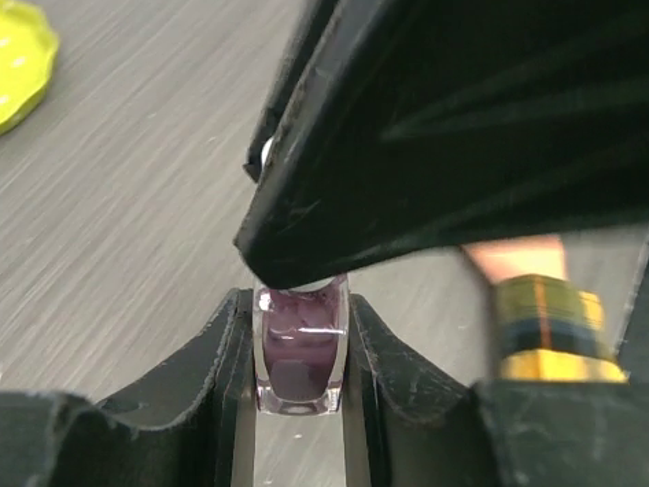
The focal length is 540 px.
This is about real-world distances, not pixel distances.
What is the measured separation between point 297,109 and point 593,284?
1.371 ft

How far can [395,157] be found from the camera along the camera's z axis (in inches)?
2.86

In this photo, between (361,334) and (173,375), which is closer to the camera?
(173,375)

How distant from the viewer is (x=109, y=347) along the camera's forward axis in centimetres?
38.2

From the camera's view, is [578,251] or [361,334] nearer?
[361,334]

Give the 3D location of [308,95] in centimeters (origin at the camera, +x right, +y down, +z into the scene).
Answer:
(-0.2, -2.0, 7.1)

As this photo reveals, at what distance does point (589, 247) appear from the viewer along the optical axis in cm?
44.5

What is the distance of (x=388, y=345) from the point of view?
0.10 m

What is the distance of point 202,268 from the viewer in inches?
16.38

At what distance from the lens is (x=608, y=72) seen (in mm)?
61

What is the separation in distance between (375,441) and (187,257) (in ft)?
1.22

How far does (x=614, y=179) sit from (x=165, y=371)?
0.07 meters

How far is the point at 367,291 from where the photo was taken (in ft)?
1.36

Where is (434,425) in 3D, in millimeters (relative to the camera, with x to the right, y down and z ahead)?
(8, 14, 41)

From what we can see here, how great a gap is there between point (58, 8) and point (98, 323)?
0.36 metres

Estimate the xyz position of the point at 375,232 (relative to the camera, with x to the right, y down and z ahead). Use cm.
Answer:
(0.8, -0.2, 8.6)

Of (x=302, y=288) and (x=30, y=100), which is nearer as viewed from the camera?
(x=302, y=288)

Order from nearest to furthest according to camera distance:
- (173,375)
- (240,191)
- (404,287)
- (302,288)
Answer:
(173,375), (302,288), (404,287), (240,191)

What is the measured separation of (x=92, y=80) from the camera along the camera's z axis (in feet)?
1.66

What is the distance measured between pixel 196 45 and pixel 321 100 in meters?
0.52

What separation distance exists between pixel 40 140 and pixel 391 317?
1.120 ft

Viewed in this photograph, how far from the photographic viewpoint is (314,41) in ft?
0.27

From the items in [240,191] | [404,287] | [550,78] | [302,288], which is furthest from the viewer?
[240,191]
